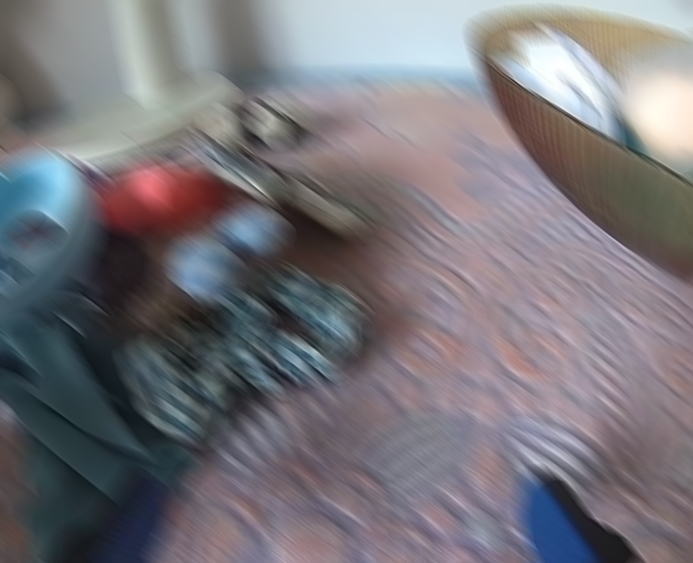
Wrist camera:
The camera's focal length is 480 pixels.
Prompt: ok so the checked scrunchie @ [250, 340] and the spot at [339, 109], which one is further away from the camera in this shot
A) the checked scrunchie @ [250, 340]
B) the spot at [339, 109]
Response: B

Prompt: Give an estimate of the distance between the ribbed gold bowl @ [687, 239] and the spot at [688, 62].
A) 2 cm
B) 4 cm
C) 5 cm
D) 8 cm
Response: D

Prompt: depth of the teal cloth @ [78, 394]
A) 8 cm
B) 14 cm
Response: B

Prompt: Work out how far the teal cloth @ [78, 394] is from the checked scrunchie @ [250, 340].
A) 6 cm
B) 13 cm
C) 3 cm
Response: A

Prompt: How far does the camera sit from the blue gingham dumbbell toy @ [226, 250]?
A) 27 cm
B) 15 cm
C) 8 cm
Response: B

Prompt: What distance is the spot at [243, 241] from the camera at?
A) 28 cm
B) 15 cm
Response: B

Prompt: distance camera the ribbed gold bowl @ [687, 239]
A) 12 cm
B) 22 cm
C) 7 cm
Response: A

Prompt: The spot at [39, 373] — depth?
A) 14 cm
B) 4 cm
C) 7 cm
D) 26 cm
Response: A

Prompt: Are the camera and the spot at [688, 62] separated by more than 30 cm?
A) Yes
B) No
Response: B

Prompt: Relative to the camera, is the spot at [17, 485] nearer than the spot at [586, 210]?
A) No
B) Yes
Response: B

